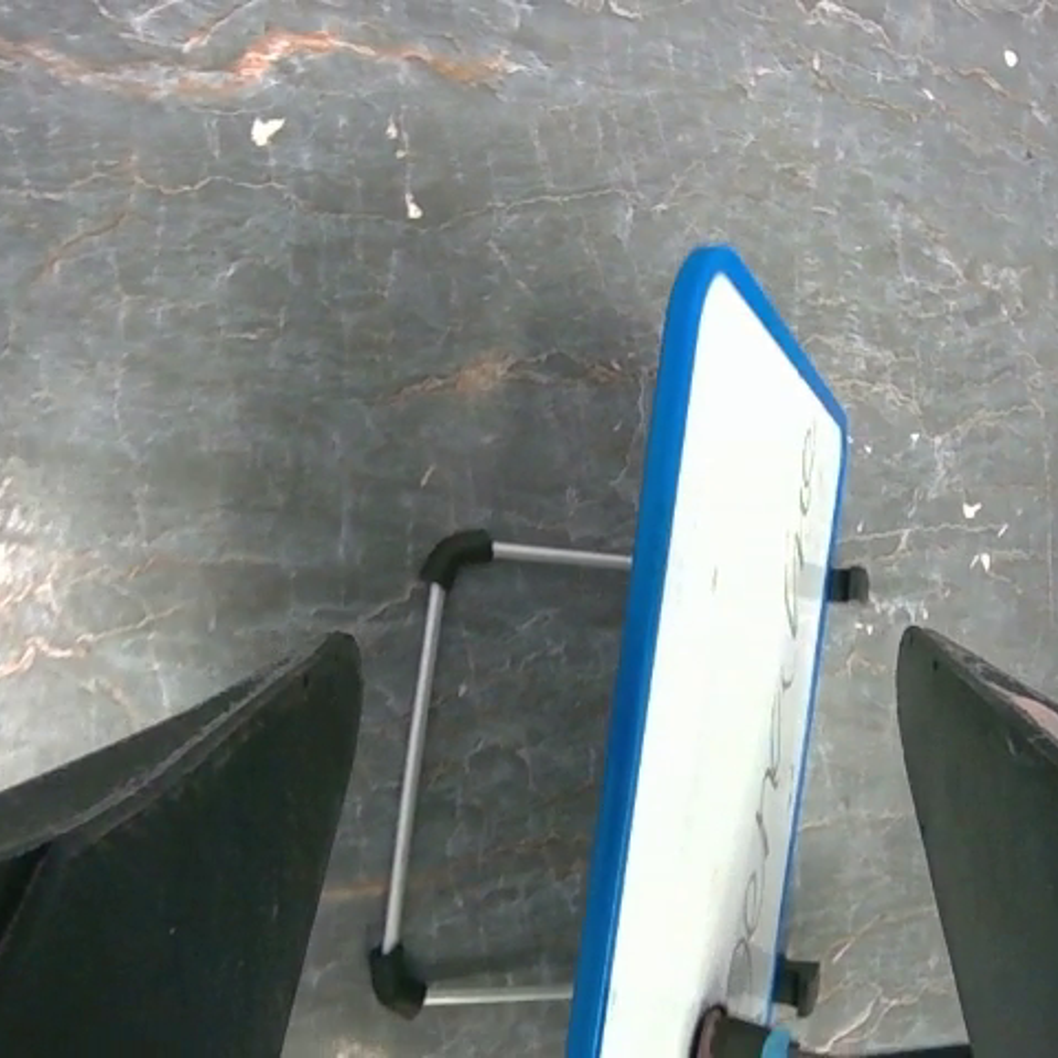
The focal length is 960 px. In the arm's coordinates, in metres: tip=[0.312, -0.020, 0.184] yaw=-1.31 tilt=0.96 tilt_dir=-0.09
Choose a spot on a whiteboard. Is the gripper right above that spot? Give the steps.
Whiteboard: pixel (748, 430)
Where the gripper would land: (382, 589)
Error right in the picture ≈ 0.054 m
Error up in the picture ≈ 0.042 m
Picture right, in the arm's axes = (cos(yaw), sin(yaw)) = (cos(-1.31), sin(-1.31)) = (0.258, -0.966)
Picture up, in the arm's axes = (-sin(yaw), cos(yaw)) = (0.966, 0.258)
Move = error right * picture right + error up * picture up = 0.054 * (0.258, -0.966) + 0.042 * (0.966, 0.258) = (0.055, -0.041) m
Goal = tip + move = (0.312, -0.020) + (0.055, -0.041) = (0.367, -0.061) m
Distance to move = sqrt(0.055^2 + (-0.041)^2) = 0.069 m
Lined up (within 0.02 m)? 0.069 >= 0.02, so no
